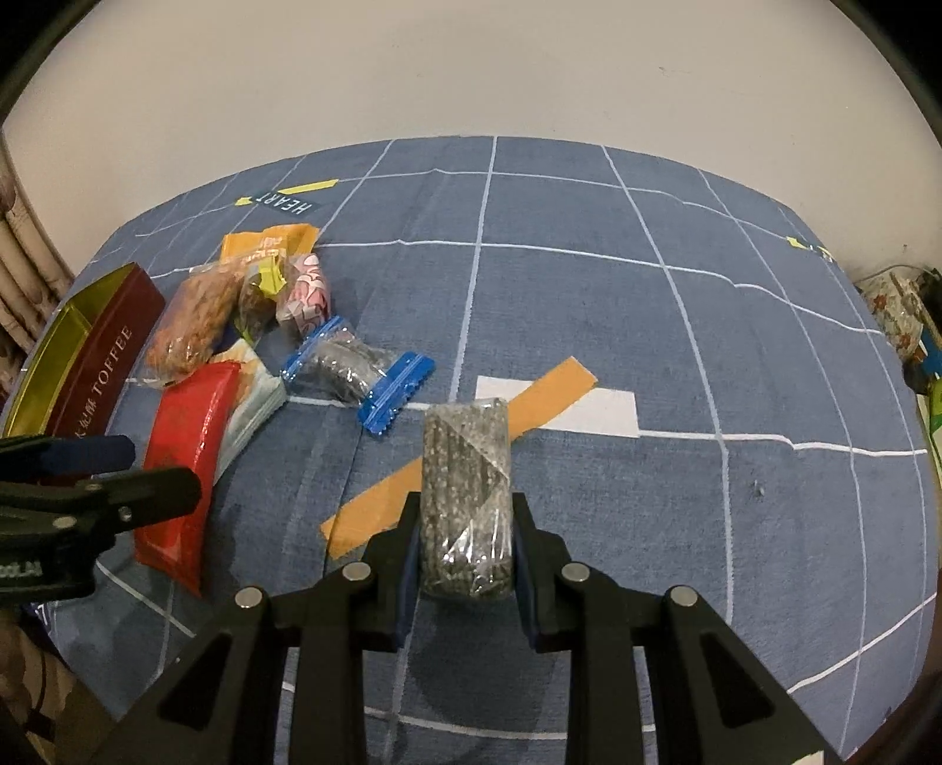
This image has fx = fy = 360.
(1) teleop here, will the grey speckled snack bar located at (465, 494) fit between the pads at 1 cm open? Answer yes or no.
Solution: No
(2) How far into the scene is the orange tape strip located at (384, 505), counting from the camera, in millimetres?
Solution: 134 mm
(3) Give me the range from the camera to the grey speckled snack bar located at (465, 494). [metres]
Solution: 0.101 m
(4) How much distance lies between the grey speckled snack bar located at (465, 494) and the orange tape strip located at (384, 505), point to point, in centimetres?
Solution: 4.8 cm
